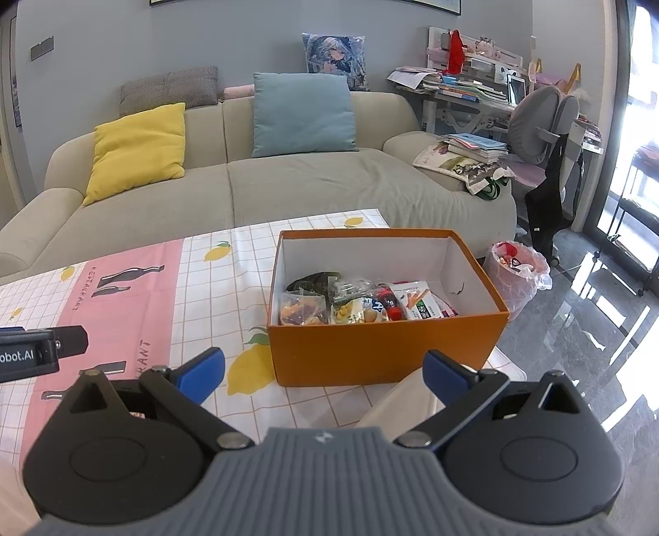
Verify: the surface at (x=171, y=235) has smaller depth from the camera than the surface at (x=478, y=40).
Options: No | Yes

Yes

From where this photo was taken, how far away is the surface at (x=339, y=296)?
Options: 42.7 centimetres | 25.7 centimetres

42.7 centimetres

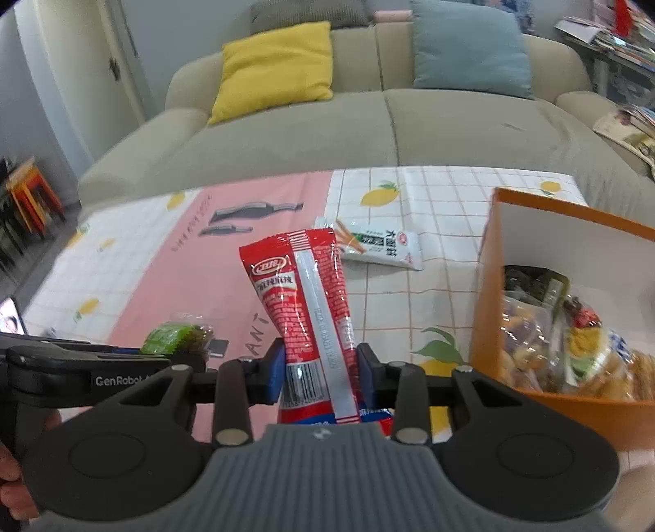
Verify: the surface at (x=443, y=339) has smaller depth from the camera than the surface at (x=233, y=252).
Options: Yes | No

Yes

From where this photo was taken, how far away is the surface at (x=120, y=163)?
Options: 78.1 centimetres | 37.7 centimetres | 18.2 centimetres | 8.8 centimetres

78.1 centimetres

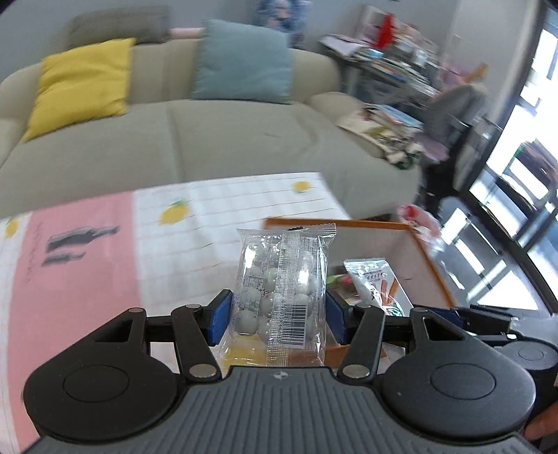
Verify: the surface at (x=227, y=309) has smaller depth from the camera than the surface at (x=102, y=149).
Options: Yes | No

Yes

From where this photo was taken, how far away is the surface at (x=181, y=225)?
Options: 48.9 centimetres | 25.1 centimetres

48.9 centimetres

